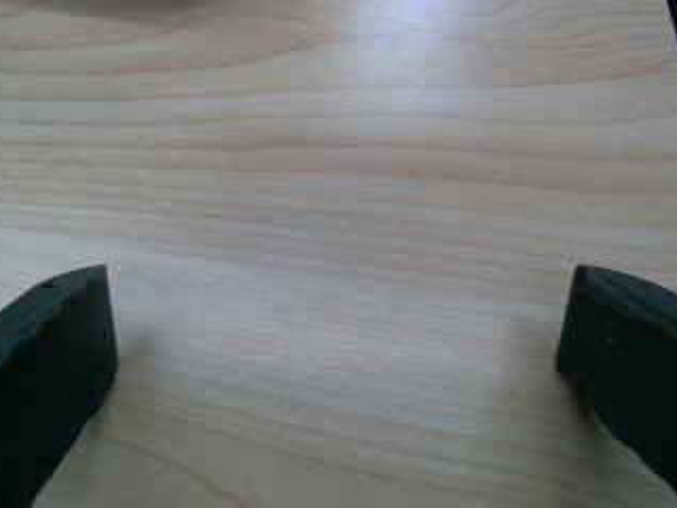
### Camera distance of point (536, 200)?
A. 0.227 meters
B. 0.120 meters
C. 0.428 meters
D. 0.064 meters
B

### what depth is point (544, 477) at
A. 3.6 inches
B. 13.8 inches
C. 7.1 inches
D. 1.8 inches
A

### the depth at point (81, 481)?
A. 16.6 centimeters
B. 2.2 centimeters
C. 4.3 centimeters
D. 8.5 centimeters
D

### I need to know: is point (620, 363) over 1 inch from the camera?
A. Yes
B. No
A

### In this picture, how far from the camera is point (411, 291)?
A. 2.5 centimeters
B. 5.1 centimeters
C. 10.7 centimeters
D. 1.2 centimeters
C

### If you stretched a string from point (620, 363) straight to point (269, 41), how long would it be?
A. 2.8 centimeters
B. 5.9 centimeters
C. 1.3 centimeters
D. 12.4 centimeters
D

